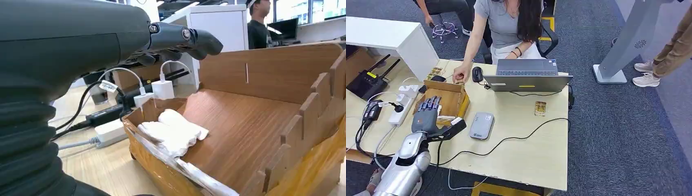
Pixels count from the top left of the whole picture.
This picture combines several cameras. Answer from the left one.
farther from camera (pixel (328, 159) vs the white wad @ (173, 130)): The white wad @ (173, 130).
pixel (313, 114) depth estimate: 4.9 inches.
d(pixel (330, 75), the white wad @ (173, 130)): 6.4 inches.
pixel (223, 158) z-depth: 7.2 inches.
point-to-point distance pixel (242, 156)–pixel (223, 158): 0.7 inches.
